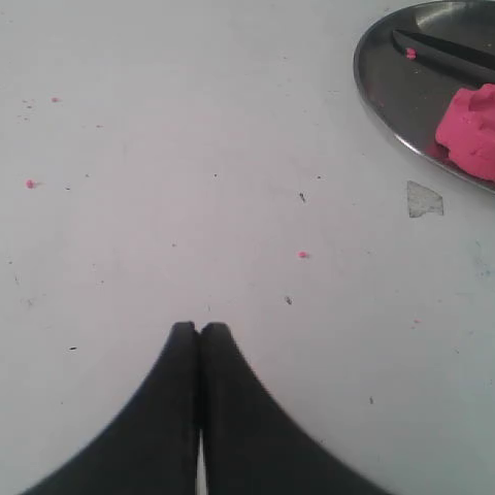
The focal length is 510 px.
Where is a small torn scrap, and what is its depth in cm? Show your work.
Location: (425, 200)
Edge pixels: (407, 200), (441, 196)
Size in the image = sqrt((441 - 407)**2 + (200 - 196)**2) = 34 px
True size ~ 2.1 cm
Depth = focal length * true size / size in the image = 510 * 2.1 / 34 = 31.5 cm
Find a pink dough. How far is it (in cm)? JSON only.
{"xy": [485, 133], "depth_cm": 30.3}
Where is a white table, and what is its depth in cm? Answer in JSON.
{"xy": [31, 183], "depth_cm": 30.7}
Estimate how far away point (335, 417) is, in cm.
21.6
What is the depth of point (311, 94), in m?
0.381
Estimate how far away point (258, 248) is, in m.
0.277
